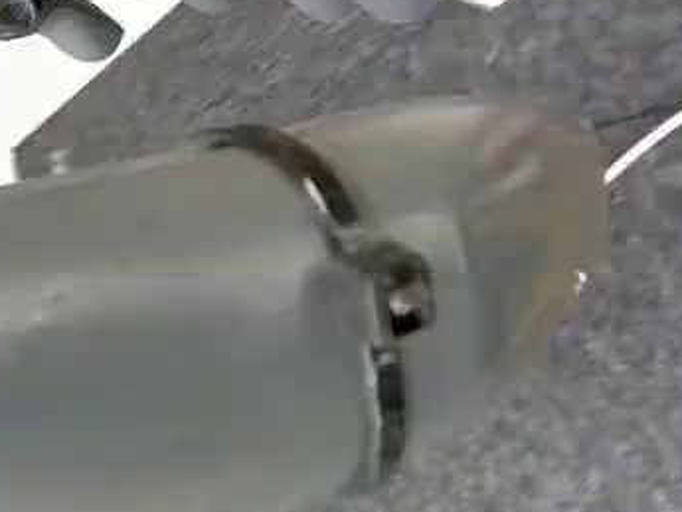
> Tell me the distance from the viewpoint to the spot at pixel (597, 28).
742 mm
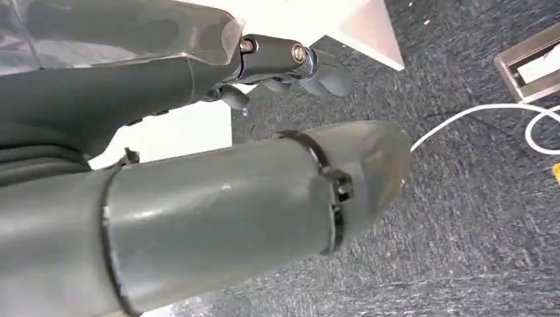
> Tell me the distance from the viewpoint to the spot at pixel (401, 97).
723 mm
